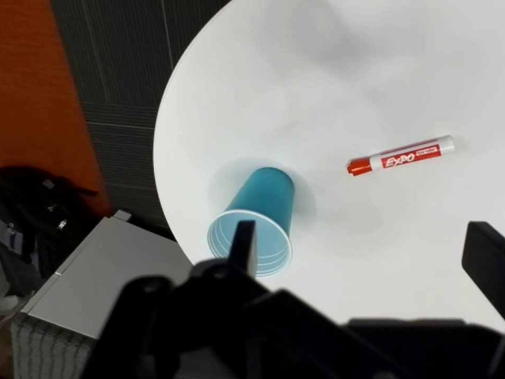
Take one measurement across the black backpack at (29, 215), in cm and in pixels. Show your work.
Real size ≈ 32.8 cm
Edge pixels: (5, 247), (59, 176)
Size in the image = √((59 − 5)² + (247 − 176)²) = 89 px
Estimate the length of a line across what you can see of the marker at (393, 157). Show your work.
Real size ≈ 11.9 cm
Edge pixels: (348, 169), (453, 143)
Size in the image = √((453 − 348)² + (169 − 143)²) = 108 px
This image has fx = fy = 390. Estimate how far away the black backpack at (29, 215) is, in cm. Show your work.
Distance = focal length × real size ÷ size in the image = 390 × 32.8 ÷ 89 = 143.7 cm
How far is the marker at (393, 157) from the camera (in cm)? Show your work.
Distance = focal length × real size ÷ size in the image = 390 × 11.9 ÷ 108 = 43.0 cm
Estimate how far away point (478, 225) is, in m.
0.149
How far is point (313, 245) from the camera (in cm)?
55.4
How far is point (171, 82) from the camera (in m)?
0.442
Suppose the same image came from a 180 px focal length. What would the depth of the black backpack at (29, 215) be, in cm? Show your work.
Distance = focal length × real size ÷ size in the image = 180 × 32.8 ÷ 89 = 66.3 cm
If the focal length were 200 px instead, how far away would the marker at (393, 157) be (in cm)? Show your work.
Distance = focal length × real size ÷ size in the image = 200 × 11.9 ÷ 108 = 22.0 cm
